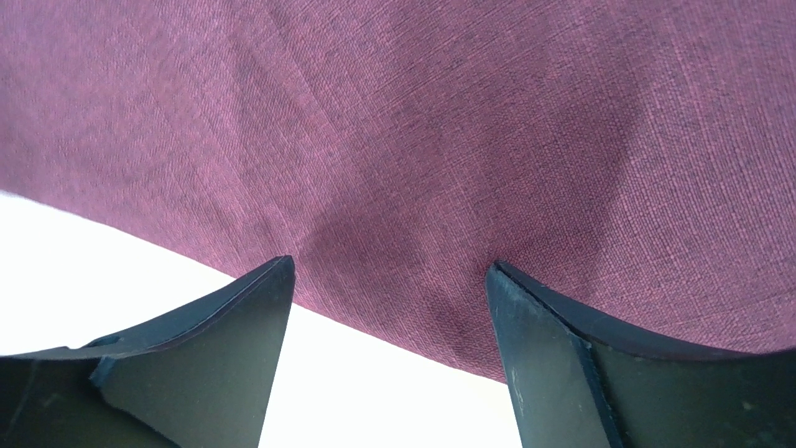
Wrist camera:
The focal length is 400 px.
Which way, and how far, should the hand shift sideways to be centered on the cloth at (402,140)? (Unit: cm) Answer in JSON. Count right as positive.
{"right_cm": 0.4}

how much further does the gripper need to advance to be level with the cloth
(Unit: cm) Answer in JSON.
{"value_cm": 3.0}

